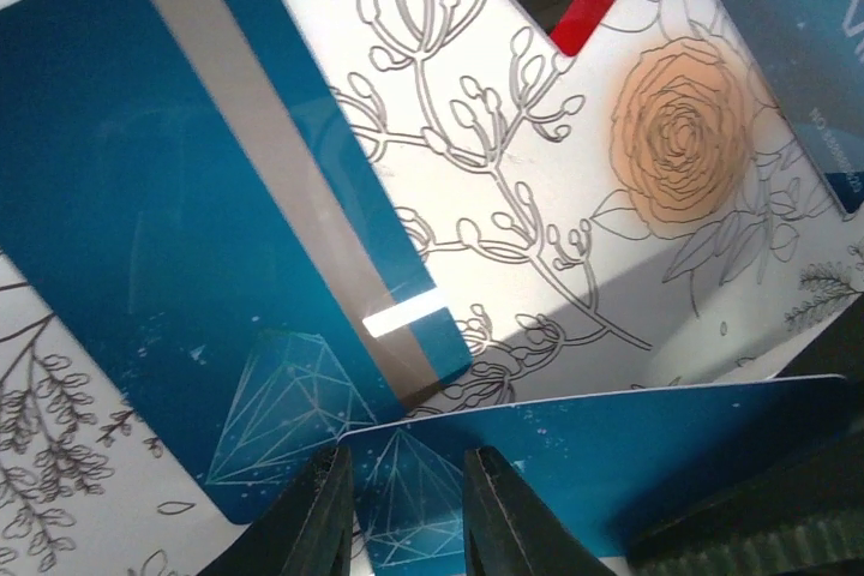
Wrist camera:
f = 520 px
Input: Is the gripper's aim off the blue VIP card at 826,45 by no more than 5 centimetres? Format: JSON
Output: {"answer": false}
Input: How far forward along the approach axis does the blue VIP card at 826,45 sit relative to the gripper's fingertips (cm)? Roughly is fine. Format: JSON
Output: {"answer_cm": 6}
